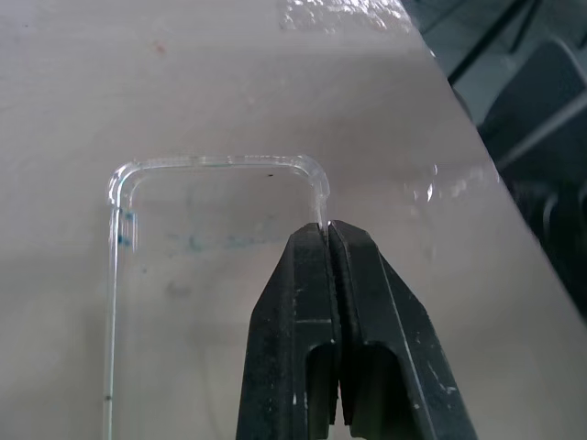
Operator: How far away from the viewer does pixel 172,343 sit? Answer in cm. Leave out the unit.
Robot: 11.5
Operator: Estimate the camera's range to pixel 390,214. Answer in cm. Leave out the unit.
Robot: 15.8
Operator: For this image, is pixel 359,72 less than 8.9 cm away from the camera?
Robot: no
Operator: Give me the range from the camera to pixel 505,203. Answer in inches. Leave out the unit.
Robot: 7.1
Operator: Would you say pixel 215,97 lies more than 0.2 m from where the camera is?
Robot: no
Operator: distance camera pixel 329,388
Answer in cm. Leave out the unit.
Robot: 6.2
